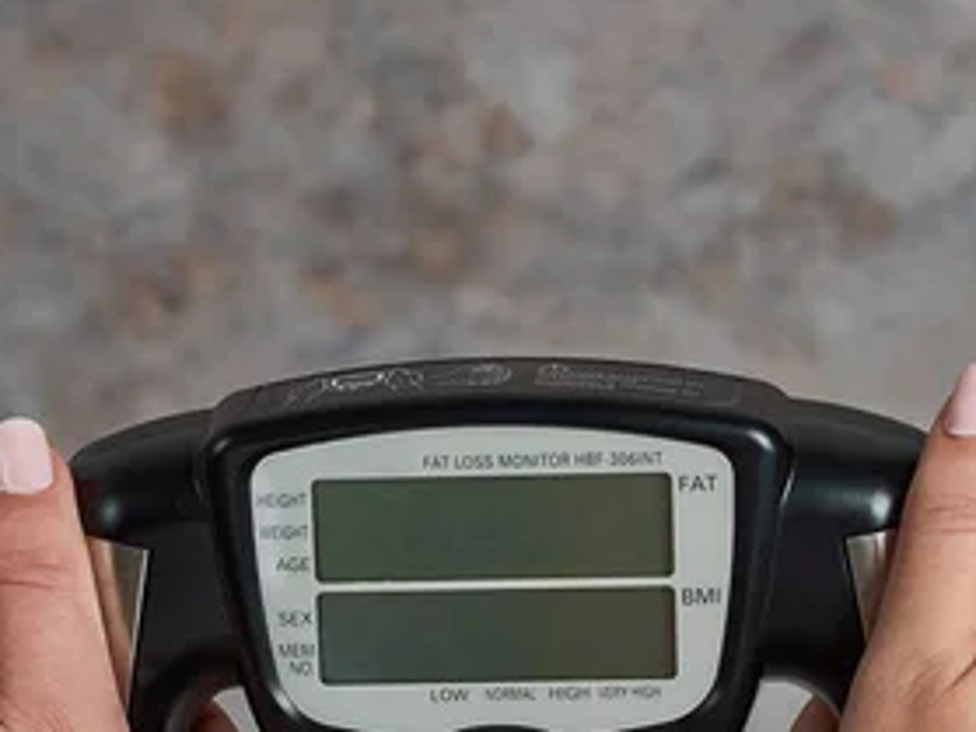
what is distance of the device left grip at <159, 646> to the camera
Answer: ~87.9 cm
what is distance of the device right grip at <834, 544> to the camera
Answer: ~85.9 cm
what is distance of the black plastic casing to the camera
Answer: ~87.2 cm
